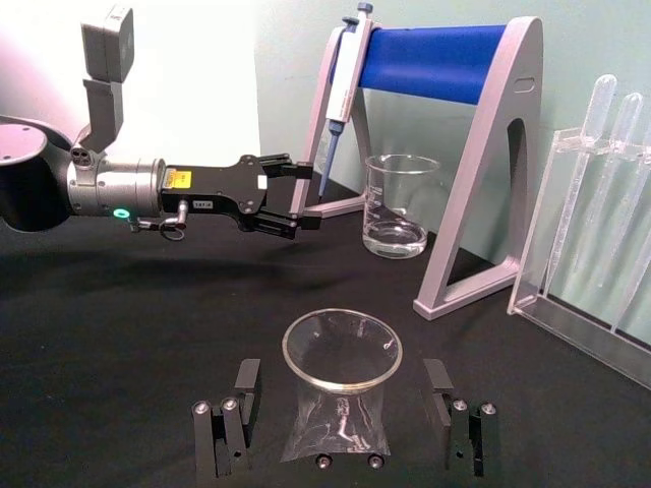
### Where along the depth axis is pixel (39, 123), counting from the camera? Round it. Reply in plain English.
It's 14 inches away.

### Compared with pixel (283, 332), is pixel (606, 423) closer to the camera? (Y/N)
Y.

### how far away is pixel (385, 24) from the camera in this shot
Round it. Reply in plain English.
Around 23 inches.

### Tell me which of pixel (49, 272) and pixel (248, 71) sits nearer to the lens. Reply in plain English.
pixel (49, 272)

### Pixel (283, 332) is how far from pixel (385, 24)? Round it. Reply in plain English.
I'd say 19 inches.

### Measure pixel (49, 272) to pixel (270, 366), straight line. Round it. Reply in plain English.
Straight line: 13 inches.

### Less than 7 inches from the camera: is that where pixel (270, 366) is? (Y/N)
N.

